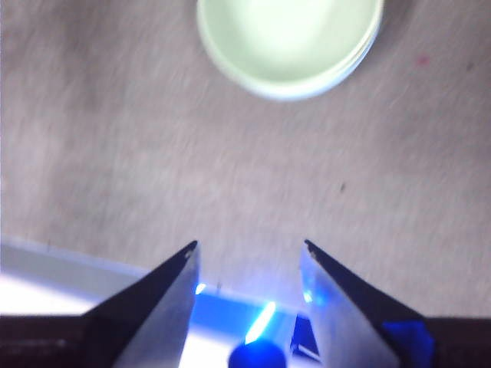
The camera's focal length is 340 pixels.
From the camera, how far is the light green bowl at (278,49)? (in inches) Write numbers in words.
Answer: thirteen inches
